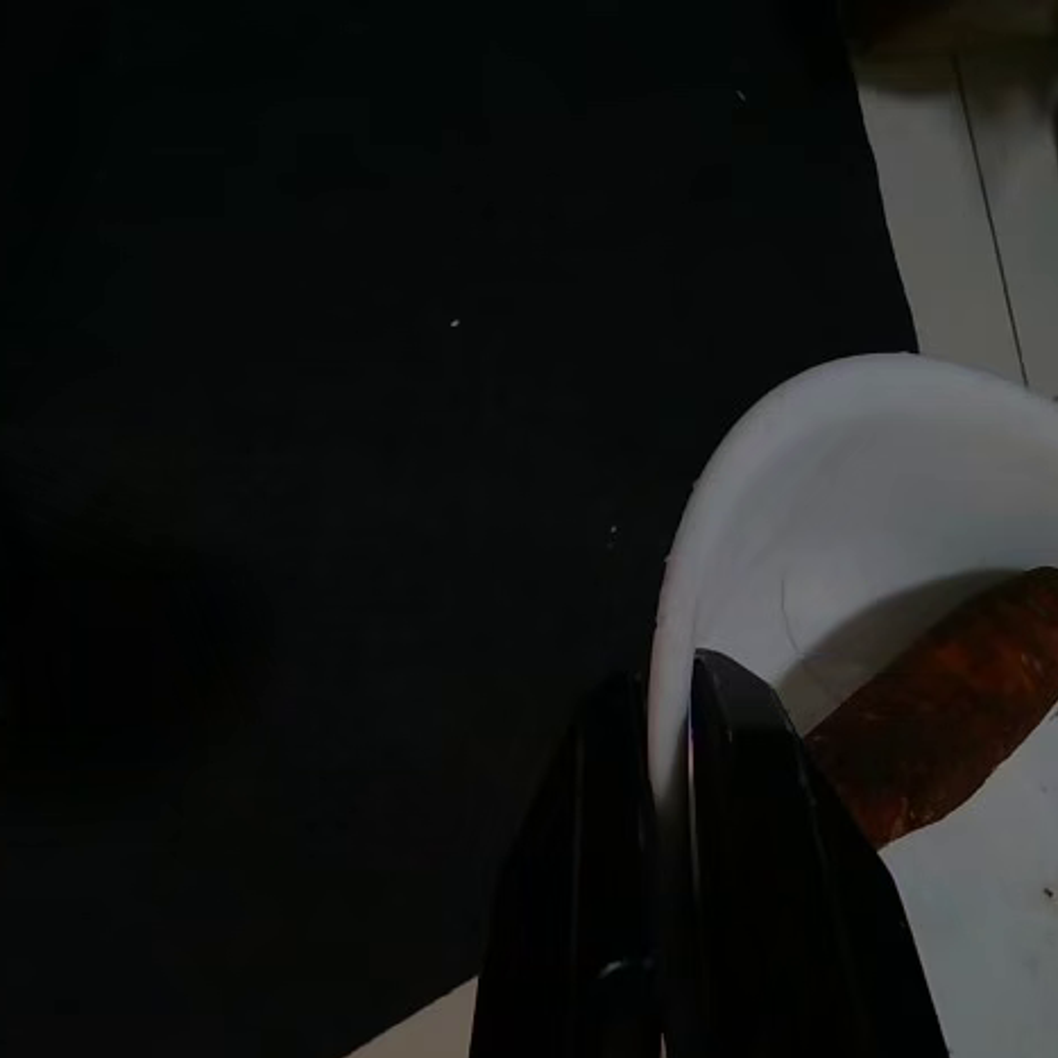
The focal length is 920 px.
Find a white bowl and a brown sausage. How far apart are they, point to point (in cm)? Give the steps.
White bowl: at (1041, 909), depth ≈ 15.2 cm
Brown sausage: at (961, 692), depth ≈ 13.6 cm
Offset in the image plane ≈ 4.5 cm
Depth offset = 15.2 - 13.6 = 1.6 cm
Distance = √(offset in the image plane² + depth offset²) = √(4.5² + 1.6²) = 4.8 cm
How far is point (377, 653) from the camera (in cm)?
59.2
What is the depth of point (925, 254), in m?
0.783
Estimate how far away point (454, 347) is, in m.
0.599
